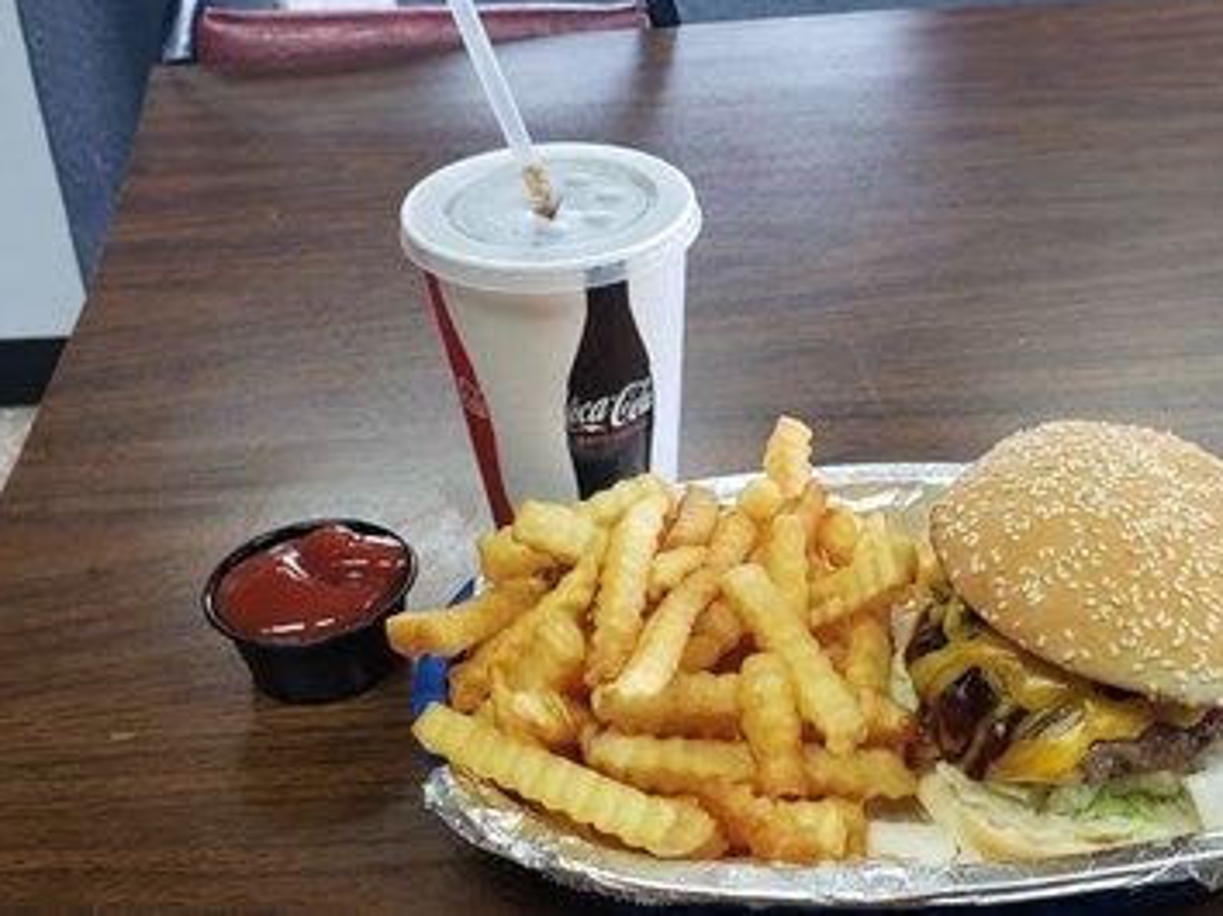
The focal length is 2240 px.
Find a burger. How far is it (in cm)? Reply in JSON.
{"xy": [1117, 644], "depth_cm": 57.7}
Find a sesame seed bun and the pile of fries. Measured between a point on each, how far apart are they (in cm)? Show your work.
Sesame seed bun: pixel (1145, 565), depth ≈ 59.1 cm
Pile of fries: pixel (685, 661), depth ≈ 59.1 cm
Gap in the image plane ≈ 12.4 cm
Depth gap = 59.1 − 59.1 = 0.0 cm
Straight-line distance = √(gap in the image plane² + depth gap²) = √(12.4² + 0.0²) = 12.4 cm
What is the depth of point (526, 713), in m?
0.562
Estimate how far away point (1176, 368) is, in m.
0.798
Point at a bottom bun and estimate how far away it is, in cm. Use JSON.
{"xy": [1159, 814], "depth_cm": 58.0}
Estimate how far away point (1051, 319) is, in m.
0.836
